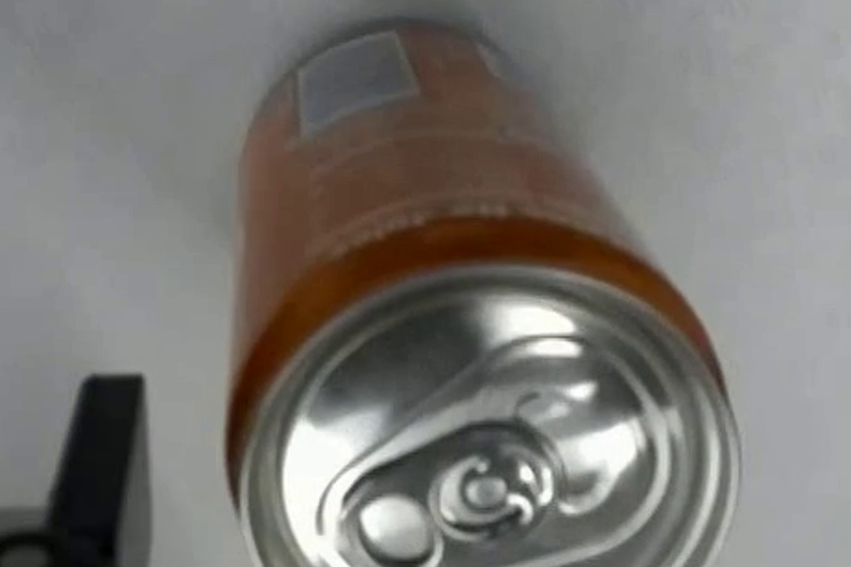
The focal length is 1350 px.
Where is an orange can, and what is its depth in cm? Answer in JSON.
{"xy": [479, 438], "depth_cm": 14.4}
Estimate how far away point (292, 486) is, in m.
0.15
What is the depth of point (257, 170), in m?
0.21
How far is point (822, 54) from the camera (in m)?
0.23
